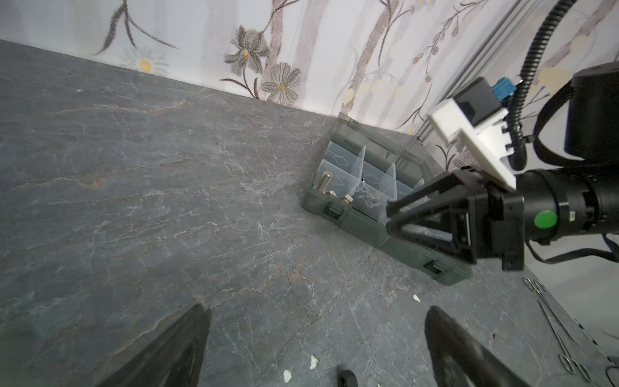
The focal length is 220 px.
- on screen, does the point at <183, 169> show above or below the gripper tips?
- above
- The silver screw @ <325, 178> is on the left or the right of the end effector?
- right
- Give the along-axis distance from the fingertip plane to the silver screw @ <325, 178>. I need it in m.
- about 0.259 m
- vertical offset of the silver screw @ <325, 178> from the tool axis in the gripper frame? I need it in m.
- 0.054 m down
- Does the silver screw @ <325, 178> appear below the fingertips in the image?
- no
